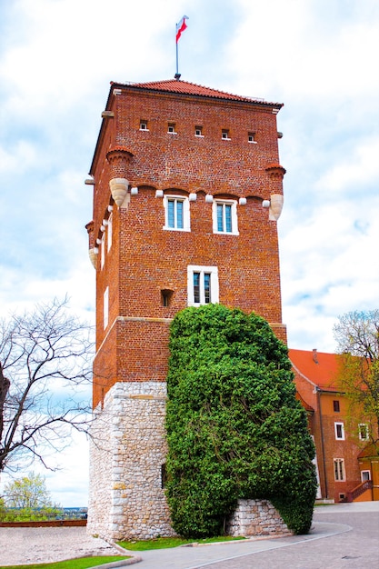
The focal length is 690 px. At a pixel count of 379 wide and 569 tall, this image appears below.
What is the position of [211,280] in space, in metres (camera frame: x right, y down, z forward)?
(0.84, -0.16, 26.66)

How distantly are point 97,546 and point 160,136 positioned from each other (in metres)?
15.6

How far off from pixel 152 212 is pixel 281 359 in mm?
7814

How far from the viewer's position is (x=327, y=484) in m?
46.7

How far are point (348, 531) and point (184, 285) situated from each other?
33.9 ft

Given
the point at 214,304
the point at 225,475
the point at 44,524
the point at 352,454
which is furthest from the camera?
the point at 352,454

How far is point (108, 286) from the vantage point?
92.1ft

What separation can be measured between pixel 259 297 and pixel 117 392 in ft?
22.4

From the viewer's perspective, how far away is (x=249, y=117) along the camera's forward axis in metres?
29.2

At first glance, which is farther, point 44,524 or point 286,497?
point 44,524

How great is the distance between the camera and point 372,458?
47812mm

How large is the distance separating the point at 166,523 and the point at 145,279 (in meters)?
8.68

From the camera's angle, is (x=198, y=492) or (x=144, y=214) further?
(x=144, y=214)

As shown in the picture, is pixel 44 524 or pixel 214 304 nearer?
pixel 214 304

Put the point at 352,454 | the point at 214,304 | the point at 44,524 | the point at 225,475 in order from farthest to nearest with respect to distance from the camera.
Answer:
the point at 352,454 > the point at 44,524 > the point at 214,304 > the point at 225,475

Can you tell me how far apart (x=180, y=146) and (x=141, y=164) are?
190 centimetres

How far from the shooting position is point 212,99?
28.7 metres

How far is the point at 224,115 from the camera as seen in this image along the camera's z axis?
94.7ft

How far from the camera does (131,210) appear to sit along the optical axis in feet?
87.1

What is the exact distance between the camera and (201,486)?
836 inches

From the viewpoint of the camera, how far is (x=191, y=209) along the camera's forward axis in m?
27.3

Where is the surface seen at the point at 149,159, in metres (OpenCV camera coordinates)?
(-1.59, -4.96, 27.36)

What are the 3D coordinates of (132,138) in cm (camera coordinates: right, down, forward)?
(-228, -581, 2747)
